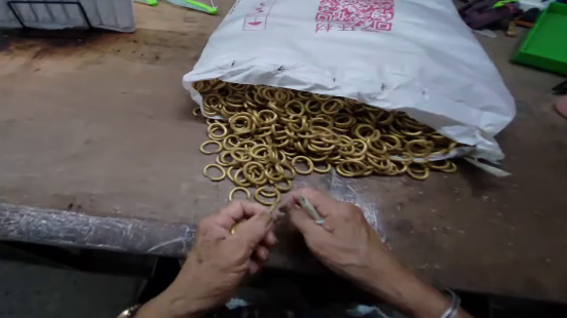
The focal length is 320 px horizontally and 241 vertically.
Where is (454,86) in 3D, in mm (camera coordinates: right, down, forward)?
(226, -135, 480)

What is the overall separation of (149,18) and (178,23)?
7.5cm

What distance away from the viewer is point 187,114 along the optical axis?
1.556 ft

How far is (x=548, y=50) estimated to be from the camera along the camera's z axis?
0.683 m

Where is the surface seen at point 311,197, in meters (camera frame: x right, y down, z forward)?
(0.023, 0.048, 0.357)

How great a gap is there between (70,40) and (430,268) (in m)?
0.737

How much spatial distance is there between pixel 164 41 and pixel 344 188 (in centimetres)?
48.7

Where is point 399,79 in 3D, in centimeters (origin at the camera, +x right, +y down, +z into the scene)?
(14.9, -13.9, 44.4)

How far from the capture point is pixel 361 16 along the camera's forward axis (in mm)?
605

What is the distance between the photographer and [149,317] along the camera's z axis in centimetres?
27.9

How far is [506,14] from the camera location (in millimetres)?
748

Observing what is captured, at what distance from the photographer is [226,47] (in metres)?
0.450

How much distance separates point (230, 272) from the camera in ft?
0.961

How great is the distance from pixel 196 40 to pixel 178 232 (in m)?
0.481

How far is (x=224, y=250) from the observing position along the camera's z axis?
0.297 meters

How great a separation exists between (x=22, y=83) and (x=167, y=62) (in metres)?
0.260

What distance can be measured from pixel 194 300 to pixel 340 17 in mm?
616

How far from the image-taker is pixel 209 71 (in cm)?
40.8
